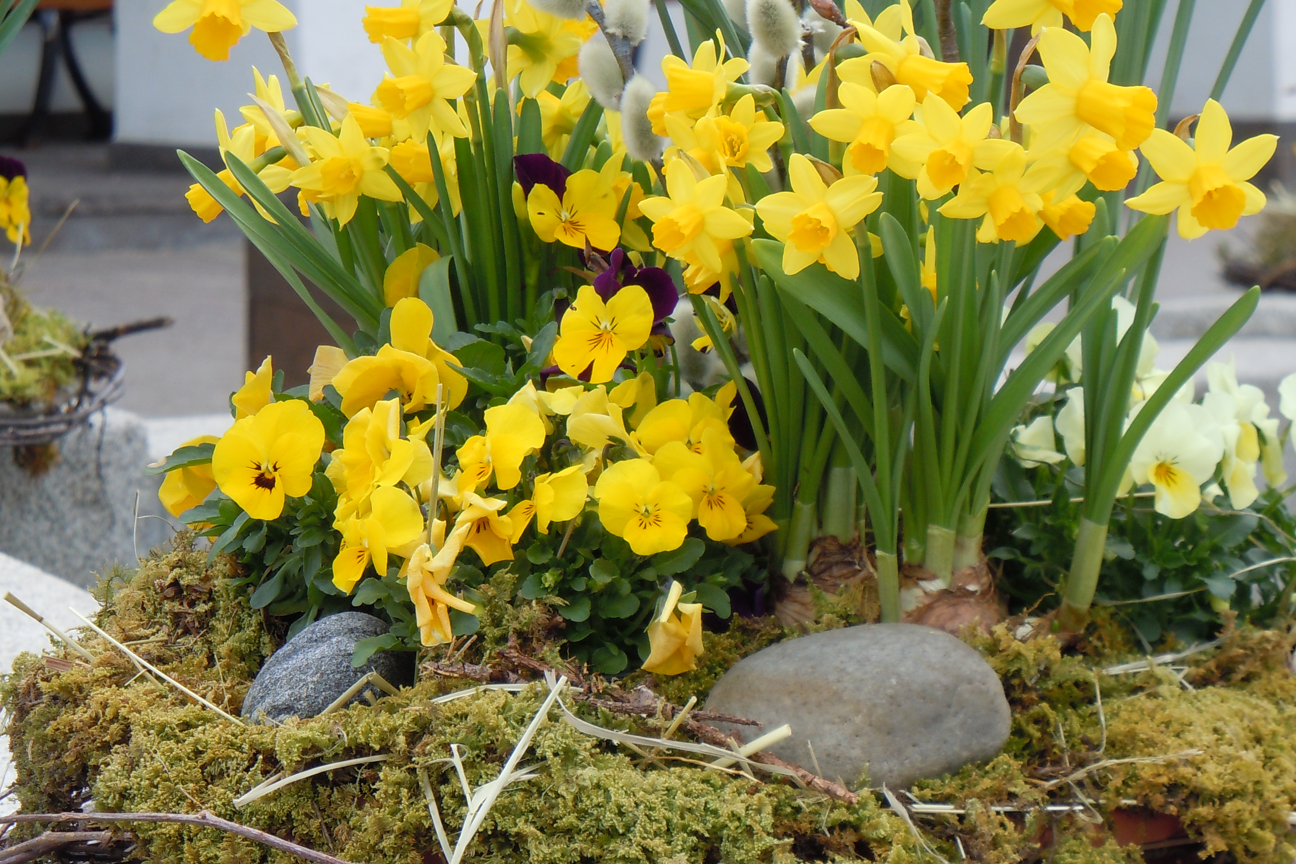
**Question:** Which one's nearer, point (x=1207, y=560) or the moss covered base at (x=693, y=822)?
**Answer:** The moss covered base at (x=693, y=822)

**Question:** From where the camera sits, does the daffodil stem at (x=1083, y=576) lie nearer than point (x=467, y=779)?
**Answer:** No

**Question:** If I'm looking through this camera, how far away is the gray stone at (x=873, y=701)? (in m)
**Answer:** 0.724 m

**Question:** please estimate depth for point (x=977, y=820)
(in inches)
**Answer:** 27.8 in

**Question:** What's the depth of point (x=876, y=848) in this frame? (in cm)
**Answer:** 69.6 cm

